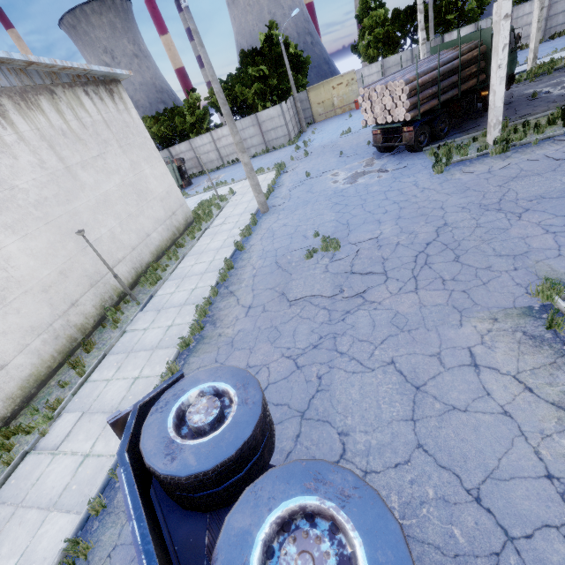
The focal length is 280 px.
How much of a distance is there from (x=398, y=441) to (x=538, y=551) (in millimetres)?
1747

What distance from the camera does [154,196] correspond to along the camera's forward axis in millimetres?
15273

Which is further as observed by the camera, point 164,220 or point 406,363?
point 164,220

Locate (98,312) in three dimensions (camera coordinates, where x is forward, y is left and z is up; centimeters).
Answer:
(1120, 729, -117)

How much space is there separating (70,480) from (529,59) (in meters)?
33.2

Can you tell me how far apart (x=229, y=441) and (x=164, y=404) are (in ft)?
3.19

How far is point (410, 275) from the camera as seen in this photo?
7516 millimetres

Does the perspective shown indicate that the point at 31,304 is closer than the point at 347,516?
No

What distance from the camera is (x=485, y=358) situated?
5.11 m

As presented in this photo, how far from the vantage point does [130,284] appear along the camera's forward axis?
1284cm

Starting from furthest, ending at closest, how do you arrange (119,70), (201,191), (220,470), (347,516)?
1. (201,191)
2. (119,70)
3. (220,470)
4. (347,516)

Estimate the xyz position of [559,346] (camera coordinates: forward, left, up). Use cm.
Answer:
(486, -476, -110)

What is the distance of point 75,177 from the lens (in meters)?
11.2

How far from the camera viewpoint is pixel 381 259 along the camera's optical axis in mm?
8492

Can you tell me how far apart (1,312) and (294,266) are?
29.5 ft

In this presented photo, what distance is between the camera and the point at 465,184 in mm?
10484

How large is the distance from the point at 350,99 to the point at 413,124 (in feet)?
80.6

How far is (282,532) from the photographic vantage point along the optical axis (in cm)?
202

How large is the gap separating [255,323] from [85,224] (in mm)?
8559

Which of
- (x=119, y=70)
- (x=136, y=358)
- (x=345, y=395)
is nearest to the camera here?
(x=345, y=395)

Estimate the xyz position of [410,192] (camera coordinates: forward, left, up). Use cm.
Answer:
(1140, -518, 362)

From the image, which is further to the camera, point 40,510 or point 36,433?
point 36,433

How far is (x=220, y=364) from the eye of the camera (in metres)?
7.24
